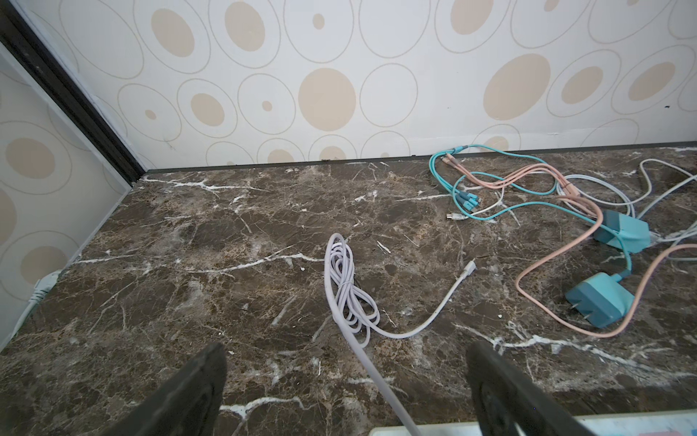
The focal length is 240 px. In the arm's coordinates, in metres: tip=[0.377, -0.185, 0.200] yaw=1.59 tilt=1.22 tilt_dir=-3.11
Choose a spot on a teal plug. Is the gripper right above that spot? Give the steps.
Teal plug: pixel (630, 227)
Going straight down, the gripper lands at: (348, 422)
Gap right in the picture ~ 0.369 m
Gap up in the picture ~ 0.177 m
Picture right, in the arm's axes = (cos(yaw), sin(yaw)) = (cos(1.59), sin(1.59)) = (-0.019, 1.000)
Picture up, in the arm's axes = (-sin(yaw), cos(yaw)) = (-1.000, -0.019)
Move = gap right * picture right + gap up * picture up = 0.369 * (-0.019, 1.000) + 0.177 * (-1.000, -0.019) = (-0.184, 0.366) m
Target = tip + move = (0.377, -0.185) + (-0.184, 0.366) = (0.193, 0.181) m
Length of the move = sqrt((-0.184)**2 + 0.366**2) = 0.410 m
Lined up (within 0.02 m)? 0.410 >= 0.02, so no
